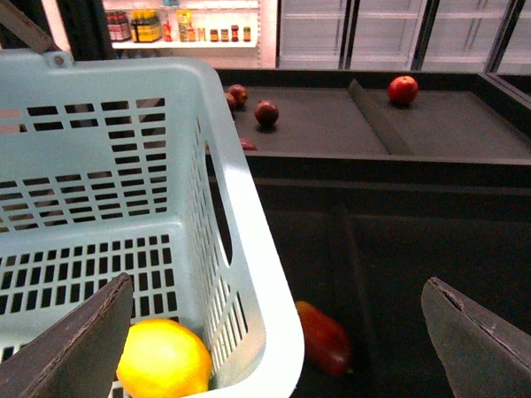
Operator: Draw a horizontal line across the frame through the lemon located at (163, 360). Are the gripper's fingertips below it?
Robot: No.
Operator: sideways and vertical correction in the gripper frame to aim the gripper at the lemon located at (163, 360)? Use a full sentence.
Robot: To center the lemon located at (163, 360) on the tool axis, the gripper moves 7.3cm left and 16.4cm down.
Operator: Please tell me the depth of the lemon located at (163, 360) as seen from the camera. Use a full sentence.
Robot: From the viewpoint of this photo, the lemon located at (163, 360) is 26.8cm away.
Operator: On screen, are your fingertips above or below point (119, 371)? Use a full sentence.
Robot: In the picture, the fingertips are above point (119, 371).
